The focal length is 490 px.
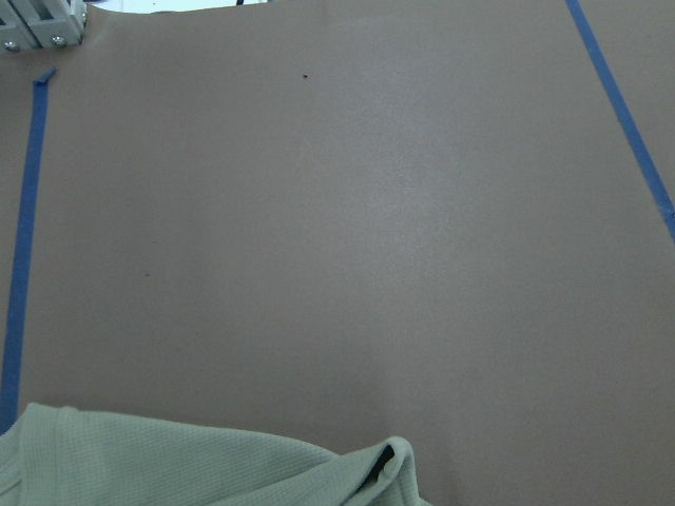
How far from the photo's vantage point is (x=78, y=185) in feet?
1.027

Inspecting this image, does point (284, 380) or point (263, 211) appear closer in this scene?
point (284, 380)

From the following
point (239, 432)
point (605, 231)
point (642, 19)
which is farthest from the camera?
point (642, 19)

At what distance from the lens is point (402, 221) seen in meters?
0.304

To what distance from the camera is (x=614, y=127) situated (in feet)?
1.099

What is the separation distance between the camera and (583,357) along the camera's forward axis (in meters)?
0.271

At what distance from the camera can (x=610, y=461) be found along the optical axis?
0.820 feet

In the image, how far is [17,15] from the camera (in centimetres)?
32.7

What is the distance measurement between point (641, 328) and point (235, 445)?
0.235 meters

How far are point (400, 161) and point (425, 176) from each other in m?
0.020

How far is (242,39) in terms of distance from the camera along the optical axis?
1.198 feet

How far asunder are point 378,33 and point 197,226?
7.93 inches

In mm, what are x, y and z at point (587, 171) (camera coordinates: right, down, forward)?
(164, -53, 321)

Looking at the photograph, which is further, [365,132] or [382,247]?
[365,132]

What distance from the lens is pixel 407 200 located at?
0.311 metres

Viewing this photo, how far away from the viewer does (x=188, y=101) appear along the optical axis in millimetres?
341

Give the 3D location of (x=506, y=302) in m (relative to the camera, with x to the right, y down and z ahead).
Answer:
(0.098, 0.029, 0.284)

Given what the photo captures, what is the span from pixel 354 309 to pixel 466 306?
0.065 meters

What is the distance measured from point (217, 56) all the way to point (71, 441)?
10.58 inches

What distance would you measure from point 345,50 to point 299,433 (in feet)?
0.881

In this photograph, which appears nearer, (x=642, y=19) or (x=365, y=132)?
(x=365, y=132)

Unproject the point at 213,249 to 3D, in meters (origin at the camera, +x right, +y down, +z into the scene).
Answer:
(-0.076, -0.001, 0.295)

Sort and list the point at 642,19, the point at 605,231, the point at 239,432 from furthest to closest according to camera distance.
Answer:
the point at 642,19, the point at 605,231, the point at 239,432
